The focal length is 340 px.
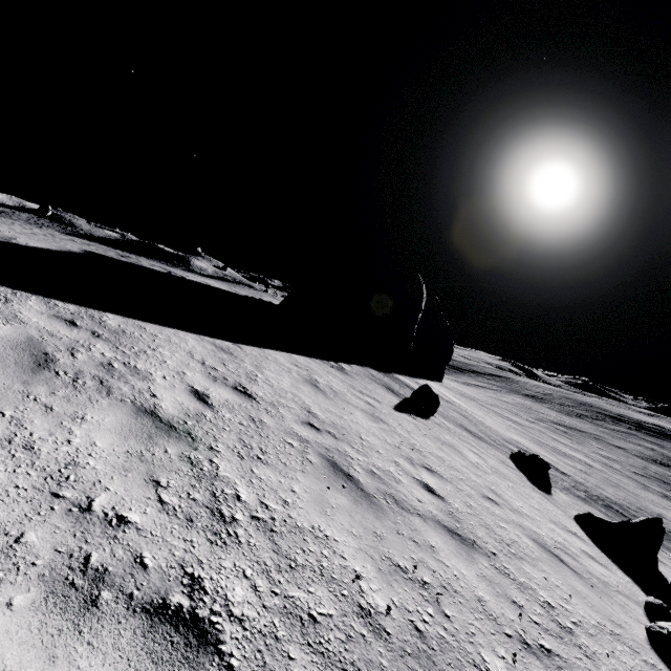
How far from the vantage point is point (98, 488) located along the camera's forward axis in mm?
2576

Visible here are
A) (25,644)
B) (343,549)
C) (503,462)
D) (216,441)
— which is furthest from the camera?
(503,462)

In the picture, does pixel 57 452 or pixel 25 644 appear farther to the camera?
pixel 57 452

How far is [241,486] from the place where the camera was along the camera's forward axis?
11.4ft

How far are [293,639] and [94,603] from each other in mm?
1230

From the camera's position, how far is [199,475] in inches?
130

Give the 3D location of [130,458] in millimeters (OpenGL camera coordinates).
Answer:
(-1863, -1119, -3049)

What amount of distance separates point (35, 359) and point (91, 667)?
3.36m

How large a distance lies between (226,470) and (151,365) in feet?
8.08

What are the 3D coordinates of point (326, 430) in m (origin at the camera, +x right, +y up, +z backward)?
(-0.16, -1.76, -6.21)

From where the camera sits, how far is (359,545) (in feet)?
11.5

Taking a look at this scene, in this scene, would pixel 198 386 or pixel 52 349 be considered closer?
pixel 52 349

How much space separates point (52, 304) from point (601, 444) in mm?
44384

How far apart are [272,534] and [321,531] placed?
61cm

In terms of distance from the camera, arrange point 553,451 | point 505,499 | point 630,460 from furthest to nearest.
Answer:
point 630,460, point 553,451, point 505,499

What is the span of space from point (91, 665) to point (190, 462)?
6.09 feet

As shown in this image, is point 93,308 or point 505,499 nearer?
point 93,308

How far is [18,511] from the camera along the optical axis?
2.12 metres

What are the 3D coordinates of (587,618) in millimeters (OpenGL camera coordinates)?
(3276, -3671, -4359)

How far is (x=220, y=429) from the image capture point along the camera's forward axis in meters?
4.38

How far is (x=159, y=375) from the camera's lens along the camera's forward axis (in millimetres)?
4957

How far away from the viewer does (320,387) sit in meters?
8.95

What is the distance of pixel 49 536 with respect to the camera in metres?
2.07
